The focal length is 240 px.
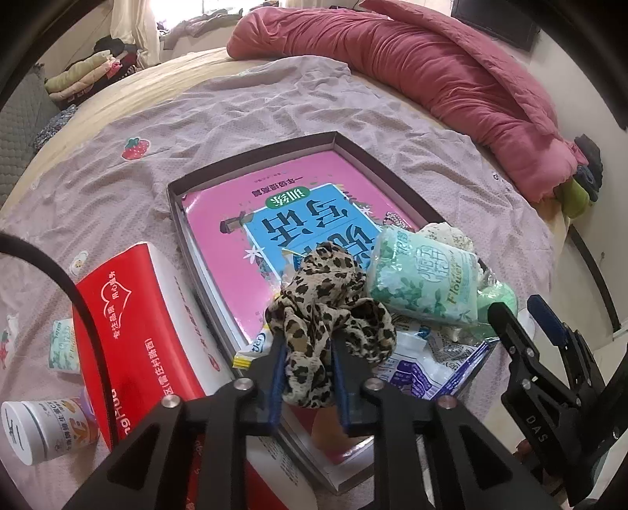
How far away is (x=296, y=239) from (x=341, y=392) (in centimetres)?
16.5

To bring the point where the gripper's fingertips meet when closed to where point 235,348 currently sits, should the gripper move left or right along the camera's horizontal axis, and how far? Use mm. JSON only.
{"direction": "left", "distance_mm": 55}

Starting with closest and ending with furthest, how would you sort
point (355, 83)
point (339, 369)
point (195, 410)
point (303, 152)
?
point (195, 410), point (339, 369), point (303, 152), point (355, 83)

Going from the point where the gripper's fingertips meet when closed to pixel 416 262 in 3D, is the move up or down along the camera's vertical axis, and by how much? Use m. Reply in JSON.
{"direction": "up", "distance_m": 0.041}

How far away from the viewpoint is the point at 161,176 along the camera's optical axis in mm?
241

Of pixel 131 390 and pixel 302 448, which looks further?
pixel 302 448

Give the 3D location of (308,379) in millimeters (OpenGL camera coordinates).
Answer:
(-1, -44, -94)

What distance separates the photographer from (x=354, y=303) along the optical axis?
0.410 feet

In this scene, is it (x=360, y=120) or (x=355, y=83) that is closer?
(x=360, y=120)

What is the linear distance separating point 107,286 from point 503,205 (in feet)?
1.554

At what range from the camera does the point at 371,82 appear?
54.6 cm

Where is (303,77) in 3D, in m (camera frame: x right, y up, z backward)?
(-0.018, 0.483, -0.447)

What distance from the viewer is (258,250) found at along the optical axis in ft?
0.697

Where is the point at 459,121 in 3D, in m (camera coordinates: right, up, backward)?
(0.341, 0.348, -0.391)

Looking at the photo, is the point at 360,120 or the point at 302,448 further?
the point at 360,120

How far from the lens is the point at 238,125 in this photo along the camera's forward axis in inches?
12.72

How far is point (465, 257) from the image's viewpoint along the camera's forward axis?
0.451ft

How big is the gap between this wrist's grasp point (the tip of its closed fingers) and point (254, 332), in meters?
0.063

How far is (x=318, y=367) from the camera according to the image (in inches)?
3.72

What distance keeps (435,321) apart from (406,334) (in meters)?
0.021

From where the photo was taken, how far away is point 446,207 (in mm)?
260

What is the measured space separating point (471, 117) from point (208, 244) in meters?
0.562

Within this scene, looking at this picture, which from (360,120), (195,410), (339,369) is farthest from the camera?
(360,120)

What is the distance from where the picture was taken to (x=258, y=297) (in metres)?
0.190

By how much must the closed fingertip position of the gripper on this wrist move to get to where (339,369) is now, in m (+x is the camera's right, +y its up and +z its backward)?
(0.011, -0.002, 0.045)

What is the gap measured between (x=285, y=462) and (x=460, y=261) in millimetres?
160

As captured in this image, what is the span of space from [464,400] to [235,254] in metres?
0.247
